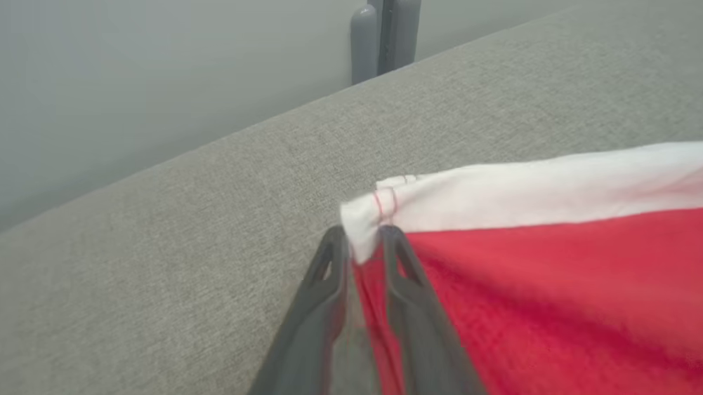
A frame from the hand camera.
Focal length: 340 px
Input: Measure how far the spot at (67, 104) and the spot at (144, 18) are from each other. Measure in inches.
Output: The distance is about 4.1 in.
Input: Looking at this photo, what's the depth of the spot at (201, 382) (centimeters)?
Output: Close to 11.4 cm.
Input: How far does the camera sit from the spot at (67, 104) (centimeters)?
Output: 29.6 cm.
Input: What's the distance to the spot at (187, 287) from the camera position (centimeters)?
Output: Its depth is about 13.4 cm.
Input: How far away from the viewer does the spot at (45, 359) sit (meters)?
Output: Maybe 0.119 m.
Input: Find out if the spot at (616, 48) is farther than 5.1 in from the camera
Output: Yes
